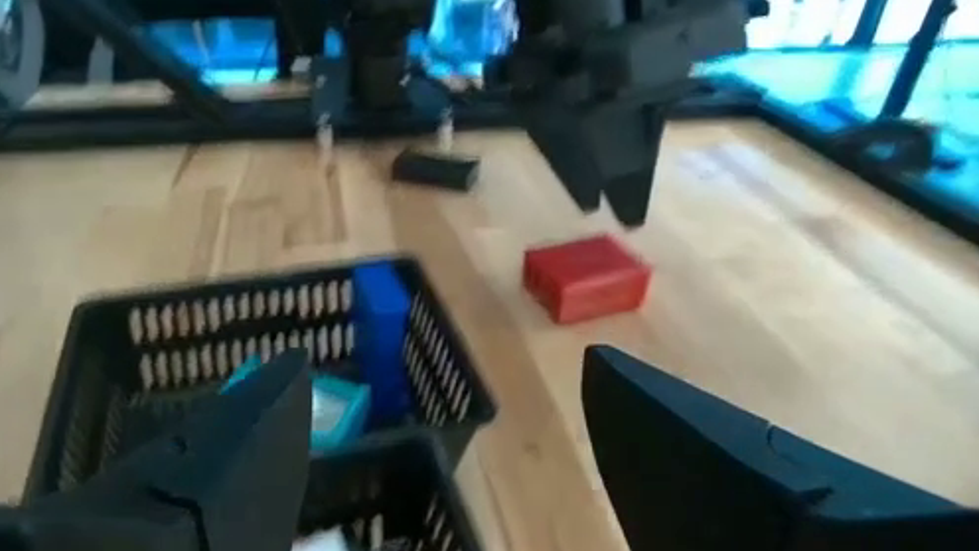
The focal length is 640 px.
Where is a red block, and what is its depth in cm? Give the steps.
Pixel: (587, 277)
Edge pixels: (529, 291), (647, 266)
Span in pixels = √((647 − 529)² + (291 − 266)²) = 121 px
Actual span ≈ 6.5 cm
Distance = focal length × actual span / span in pixels = 640 × 6.5 / 121 = 34.4 cm
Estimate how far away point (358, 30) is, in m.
0.534
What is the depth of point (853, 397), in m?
0.300
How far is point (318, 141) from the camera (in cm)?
54.9
